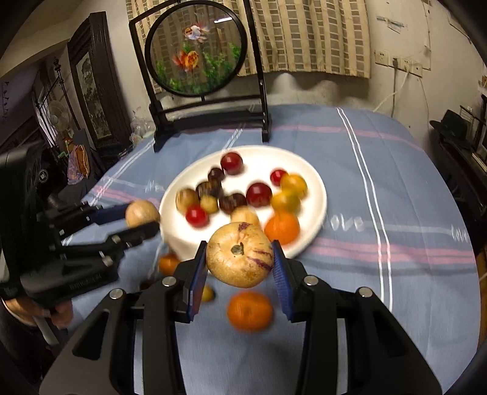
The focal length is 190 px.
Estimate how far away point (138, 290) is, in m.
0.212
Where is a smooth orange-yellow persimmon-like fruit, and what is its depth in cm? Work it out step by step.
Location: (239, 250)
Opposite edges: (206, 255), (273, 255)
Span in pixels = 273 - 206 = 67 px
Real span ≈ 3.8 cm
Distance from the camera = focal length · real span / span in pixels = 190 · 3.8 / 67 = 10.8 cm
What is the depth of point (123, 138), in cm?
132.1
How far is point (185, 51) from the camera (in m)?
0.365
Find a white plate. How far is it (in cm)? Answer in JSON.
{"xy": [261, 159], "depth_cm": 34.7}
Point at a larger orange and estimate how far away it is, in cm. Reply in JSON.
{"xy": [249, 311], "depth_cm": 15.1}
